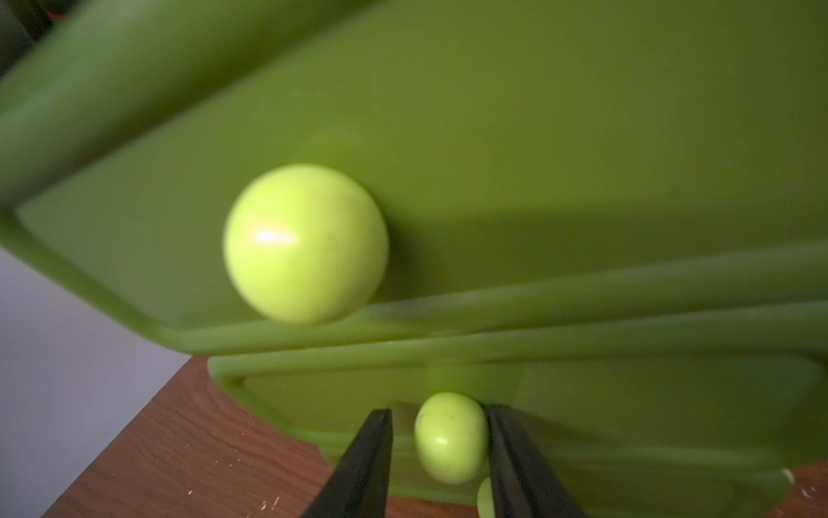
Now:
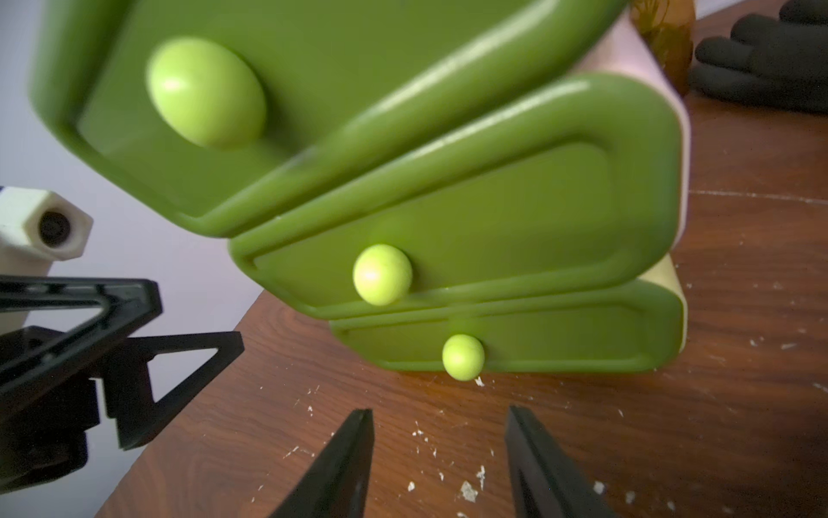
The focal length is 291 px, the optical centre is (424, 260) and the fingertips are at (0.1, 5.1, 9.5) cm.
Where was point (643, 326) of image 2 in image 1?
[740, 500]
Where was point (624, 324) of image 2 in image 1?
[722, 495]
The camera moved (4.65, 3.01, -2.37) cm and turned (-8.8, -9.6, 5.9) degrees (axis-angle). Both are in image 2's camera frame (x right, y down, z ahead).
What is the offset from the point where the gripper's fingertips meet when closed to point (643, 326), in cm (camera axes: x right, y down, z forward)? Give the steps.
Same point in image 1: (740, 500)
Lens distortion: small
Corrected for the turn = (740, 500) rotated by (8.8, 9.6, -5.9) degrees = (848, 438)
Parallax in x = 848 − 643 = 205 px
Pixels from centre = 848 − 424 = 424 px
Depth = (focal length × move right − pixels from centre × move ahead) / parallax = (291 × 4.65 − 424 × (-2.37)) / 205 = (1353.15 − (-1004.88)) / 205 = 2358.03 / 205 = 11.5 cm
Right of the camera ≈ 8.6 cm
Down from the camera ≈ 2.4 cm
From the fingertips = (right, down, depth) − fingertips = (8.6, 2.4, 11.5) − (0.1, 5.1, 9.5) = (8.5, -2.7, 2.0) cm
Between the fingers? no
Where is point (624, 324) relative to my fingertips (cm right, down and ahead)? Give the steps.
Same point in image 1: (722, 495)
Lens distortion: small
Corrected for the turn = (722, 495) rotated by (8.8, 9.6, -5.9) degrees = (824, 433)
Parallax in x = 824 − 624 = 200 px
Pixels from centre = 824 − 424 = 400 px
Depth = (focal length × move right − pixels from centre × move ahead) / parallax = (291 × 4.65 − 400 × (-2.37)) / 200 = (1353.15 − (-948)) / 200 = 2301.15 / 200 = 11.5 cm
Right of the camera ≈ 7.9 cm
Down from the camera ≈ 2.3 cm
From the fingertips = (right, down, depth) − fingertips = (7.9, 2.3, 11.5) − (0.1, 5.1, 9.5) = (7.8, -2.8, 2.0) cm
Between the fingers? no
